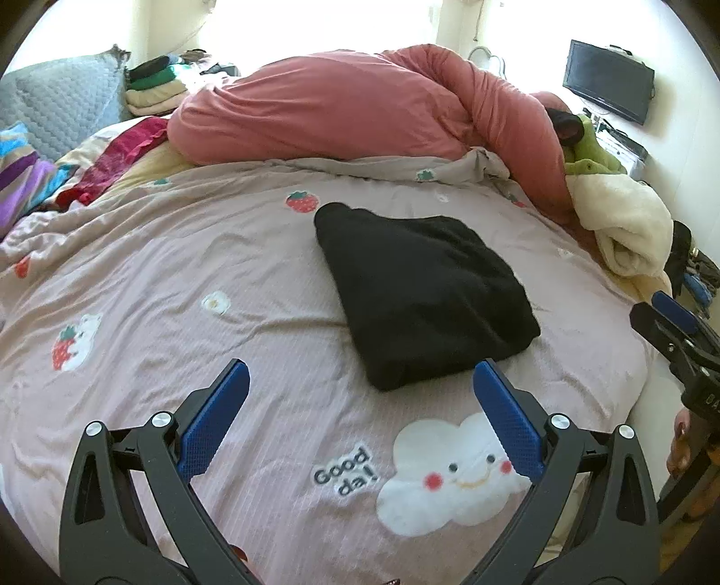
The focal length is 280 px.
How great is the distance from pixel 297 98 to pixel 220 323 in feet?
1.488

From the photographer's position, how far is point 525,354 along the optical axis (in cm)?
26.4

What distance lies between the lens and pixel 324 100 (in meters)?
0.454

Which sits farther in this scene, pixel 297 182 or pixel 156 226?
pixel 297 182

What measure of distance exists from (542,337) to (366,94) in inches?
20.51

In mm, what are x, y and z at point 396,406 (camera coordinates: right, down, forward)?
(31, 100, 216)

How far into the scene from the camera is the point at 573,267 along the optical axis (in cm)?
40.7

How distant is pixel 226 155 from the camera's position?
0.505m

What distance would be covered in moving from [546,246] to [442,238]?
28.3 centimetres

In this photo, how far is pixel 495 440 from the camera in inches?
7.39

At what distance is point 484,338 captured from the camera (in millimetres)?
230

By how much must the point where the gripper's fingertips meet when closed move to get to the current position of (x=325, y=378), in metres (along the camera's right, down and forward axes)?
(-0.030, 0.044, 0.099)

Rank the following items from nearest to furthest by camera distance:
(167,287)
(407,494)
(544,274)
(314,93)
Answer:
(407,494)
(167,287)
(544,274)
(314,93)

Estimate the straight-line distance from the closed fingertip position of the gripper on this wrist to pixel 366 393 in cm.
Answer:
10.8

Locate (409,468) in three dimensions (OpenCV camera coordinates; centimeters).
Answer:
(3.8, 13.6, 17.4)

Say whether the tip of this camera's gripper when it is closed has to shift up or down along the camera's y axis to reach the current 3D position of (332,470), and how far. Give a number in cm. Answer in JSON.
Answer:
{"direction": "down", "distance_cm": 9.8}

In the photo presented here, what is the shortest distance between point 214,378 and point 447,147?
62.9cm

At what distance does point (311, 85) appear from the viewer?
17.30 inches

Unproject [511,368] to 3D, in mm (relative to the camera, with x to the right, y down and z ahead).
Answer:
(158, 85, 249)

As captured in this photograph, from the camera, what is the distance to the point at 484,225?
463mm

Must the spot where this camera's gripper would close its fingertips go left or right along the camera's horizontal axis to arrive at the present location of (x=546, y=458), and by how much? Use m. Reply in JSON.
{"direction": "right", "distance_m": 0.052}

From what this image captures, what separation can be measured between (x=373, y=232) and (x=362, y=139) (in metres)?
0.315

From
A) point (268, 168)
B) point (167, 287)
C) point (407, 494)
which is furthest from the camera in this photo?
point (268, 168)

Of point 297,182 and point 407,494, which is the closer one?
point 407,494

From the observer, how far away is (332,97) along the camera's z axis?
0.452 metres

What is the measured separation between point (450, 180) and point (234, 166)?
1.552ft

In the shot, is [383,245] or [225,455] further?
[383,245]
